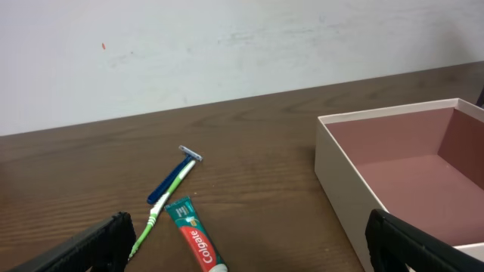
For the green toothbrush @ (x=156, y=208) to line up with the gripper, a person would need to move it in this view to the right.
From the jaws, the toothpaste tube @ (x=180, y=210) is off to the left as seen in the photo.
